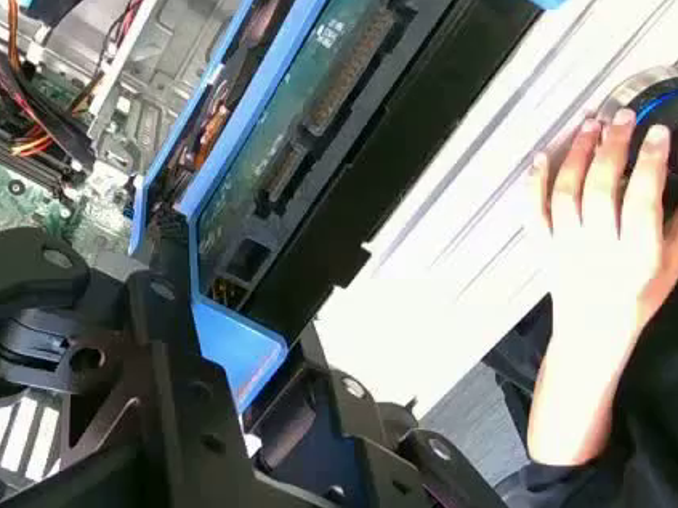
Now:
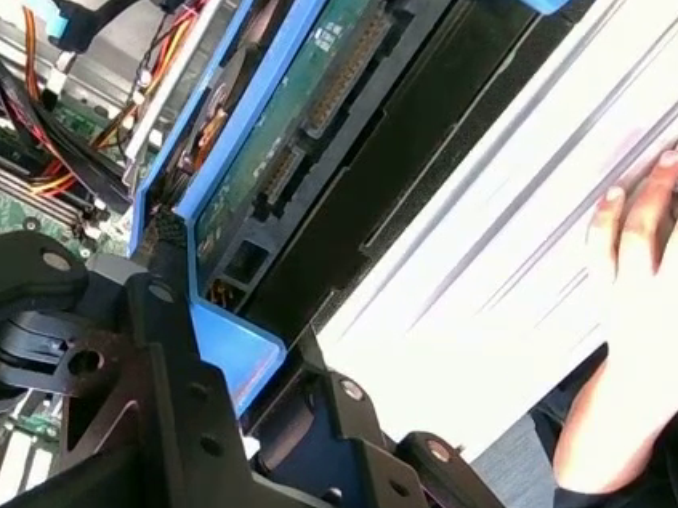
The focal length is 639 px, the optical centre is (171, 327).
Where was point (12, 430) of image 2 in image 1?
hidden
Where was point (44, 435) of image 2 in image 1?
hidden
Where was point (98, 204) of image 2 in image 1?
[75, 166]
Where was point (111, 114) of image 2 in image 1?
[84, 84]
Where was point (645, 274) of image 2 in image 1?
[568, 232]
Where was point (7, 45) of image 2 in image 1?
out of view
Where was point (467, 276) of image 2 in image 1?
[413, 237]
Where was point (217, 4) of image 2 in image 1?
out of view
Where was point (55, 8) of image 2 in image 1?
out of view
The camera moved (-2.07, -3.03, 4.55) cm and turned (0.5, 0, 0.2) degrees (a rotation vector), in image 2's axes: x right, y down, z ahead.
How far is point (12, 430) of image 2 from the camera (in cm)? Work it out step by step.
In image 1: hidden, so can't triangulate
Estimated depth ≈ 50.4 cm
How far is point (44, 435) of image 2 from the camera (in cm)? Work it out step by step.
In image 1: hidden, so can't triangulate
Estimated depth ≈ 50.9 cm
